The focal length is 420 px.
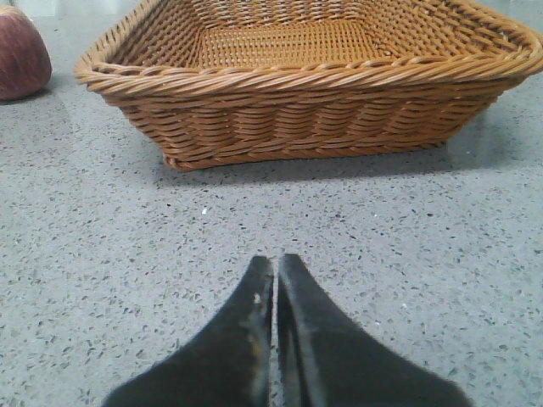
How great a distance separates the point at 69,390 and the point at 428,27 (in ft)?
1.058

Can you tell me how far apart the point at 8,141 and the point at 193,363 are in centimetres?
29.4

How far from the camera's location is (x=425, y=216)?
208 mm

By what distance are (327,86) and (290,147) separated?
5.6cm

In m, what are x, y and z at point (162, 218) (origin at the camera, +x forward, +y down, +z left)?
(0.215, 0.016, 0.056)

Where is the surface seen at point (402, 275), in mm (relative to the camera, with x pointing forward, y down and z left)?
(178, 38, -55)

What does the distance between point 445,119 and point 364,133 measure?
0.044 m

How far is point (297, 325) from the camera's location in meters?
0.075

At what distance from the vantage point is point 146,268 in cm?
18.7

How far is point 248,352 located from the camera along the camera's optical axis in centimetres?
6.5

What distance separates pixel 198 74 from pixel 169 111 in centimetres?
3.0

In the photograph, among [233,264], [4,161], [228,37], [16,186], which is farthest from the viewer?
[228,37]

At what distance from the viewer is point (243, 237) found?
201 millimetres

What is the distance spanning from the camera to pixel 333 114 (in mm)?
219

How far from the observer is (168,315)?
0.166m

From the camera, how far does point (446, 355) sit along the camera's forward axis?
0.482 ft

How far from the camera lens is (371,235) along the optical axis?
0.653 ft

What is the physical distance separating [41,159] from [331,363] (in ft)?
0.867

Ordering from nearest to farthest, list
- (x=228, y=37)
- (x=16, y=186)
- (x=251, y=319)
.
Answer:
(x=251, y=319)
(x=16, y=186)
(x=228, y=37)

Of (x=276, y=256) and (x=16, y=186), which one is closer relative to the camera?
(x=276, y=256)

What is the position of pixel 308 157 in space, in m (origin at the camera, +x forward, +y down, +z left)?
(0.250, -0.017, -0.022)

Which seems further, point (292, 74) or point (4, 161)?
point (4, 161)

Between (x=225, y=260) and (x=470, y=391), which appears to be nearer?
(x=470, y=391)
